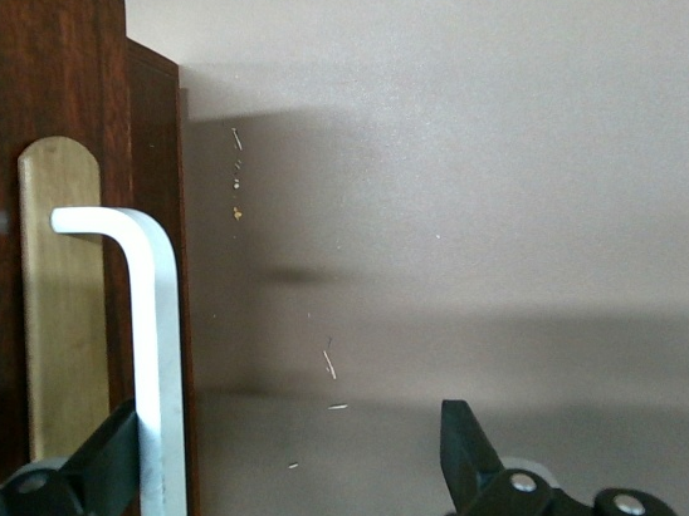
Is the handle near (157, 347) less than 80 mm from where the fingers end?
Yes.
